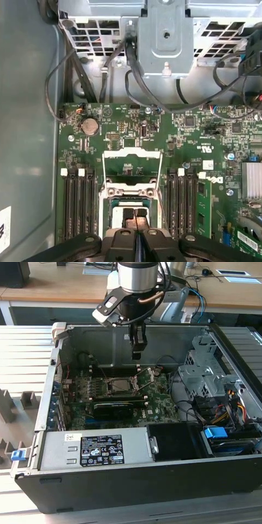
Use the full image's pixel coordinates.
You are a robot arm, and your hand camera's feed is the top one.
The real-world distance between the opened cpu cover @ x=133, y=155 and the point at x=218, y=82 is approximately 134 mm.
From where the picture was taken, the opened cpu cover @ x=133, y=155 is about 266 mm away.
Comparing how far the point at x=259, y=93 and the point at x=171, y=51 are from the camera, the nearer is the point at x=171, y=51.
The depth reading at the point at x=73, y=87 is 285 mm.
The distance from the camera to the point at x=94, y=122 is 261 mm.
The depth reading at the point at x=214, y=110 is 254 mm.
